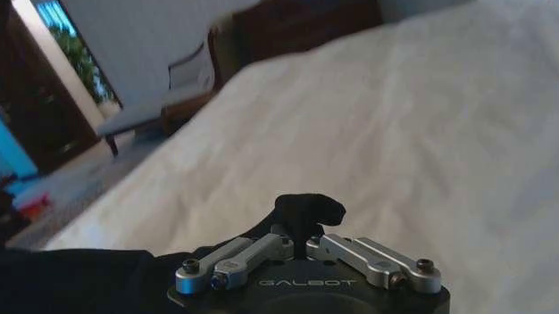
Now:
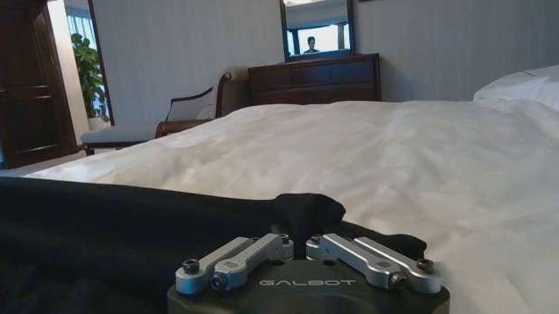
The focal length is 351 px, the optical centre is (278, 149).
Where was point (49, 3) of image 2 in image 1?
[13, 0]
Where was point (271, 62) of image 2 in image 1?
[253, 1]
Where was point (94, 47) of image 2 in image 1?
[74, 32]
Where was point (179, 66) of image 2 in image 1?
[163, 30]
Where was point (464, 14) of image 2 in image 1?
out of view
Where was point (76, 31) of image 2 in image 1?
[51, 20]
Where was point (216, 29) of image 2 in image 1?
out of view
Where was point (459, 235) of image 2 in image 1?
[468, 297]
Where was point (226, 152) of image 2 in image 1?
[225, 172]
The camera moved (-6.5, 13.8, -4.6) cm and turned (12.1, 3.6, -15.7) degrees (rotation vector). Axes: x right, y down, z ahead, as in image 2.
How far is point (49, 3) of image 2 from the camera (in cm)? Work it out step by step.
In image 1: (13, 0)
Lens distortion: small
Without the rotation = (13, 0) rotated by (-12.1, -3.6, 15.7) degrees = (41, 11)
Parallax in x = 41 − 49 = -8 px, too small to triangulate
Depth by eye ≈ 443.3 cm
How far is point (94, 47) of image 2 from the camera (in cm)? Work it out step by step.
In image 1: (74, 32)
Lens distortion: small
Without the rotation = (74, 32) rotated by (-12.1, -3.6, 15.7) degrees = (86, 55)
Parallax in x = 86 − 94 = -8 px, too small to triangulate
Depth by eye ≈ 491.5 cm
